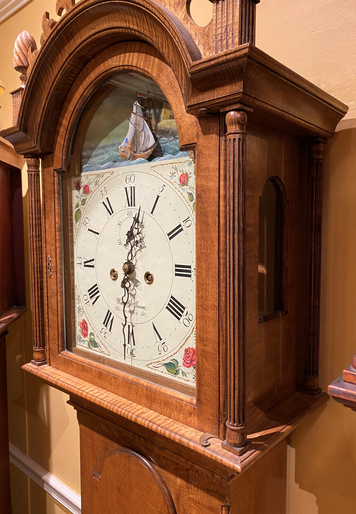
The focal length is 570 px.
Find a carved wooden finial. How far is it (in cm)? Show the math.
Location: (22, 54)
Edge pixels: (22, 86), (24, 30)
Size in the image = √((24 − 22)² + (86 − 30)²) = 56 px
Physical size ≈ 10.0 cm
Depth = focal length × physical size ÷ size in the image = 570 × 10.0 ÷ 56 = 101.8 cm
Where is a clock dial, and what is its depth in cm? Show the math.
Location: (151, 262)
Edge pixels: (131, 166), (144, 368)
Size in the image = √((144 − 131)² + (368 − 166)²) = 202 px
Physical size ≈ 32.1 cm
Depth = focal length × physical size ÷ size in the image = 570 × 32.1 ÷ 202 = 90.6 cm
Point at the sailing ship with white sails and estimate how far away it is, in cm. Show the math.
Location: (137, 137)
Edge pixels: (135, 160), (136, 100)
Size in the image = √((136 − 135)² + (160 − 100)²) = 60 px
Physical size ≈ 9.3 cm
Depth = focal length × physical size ÷ size in the image = 570 × 9.3 ÷ 60 = 88.3 cm
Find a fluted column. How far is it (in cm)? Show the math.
Location: (237, 283)
Edge pixels: (237, 110), (237, 452)
Size in the image = 452 − 110 = 342 px
Physical size ≈ 44.7 cm
Depth = focal length × physical size ÷ size in the image = 570 × 44.7 ÷ 342 = 74.5 cm
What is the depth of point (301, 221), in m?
0.929
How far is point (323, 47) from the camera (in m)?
0.917
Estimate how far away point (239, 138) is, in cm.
72.2
